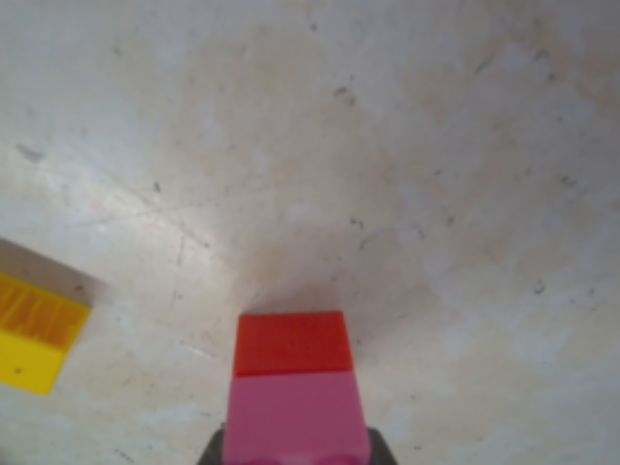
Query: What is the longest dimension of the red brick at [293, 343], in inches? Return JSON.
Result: {"value_in": 1.2}
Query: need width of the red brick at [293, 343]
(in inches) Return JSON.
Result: {"value_in": 0.6}
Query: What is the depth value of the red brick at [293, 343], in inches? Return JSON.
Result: {"value_in": 3.8}
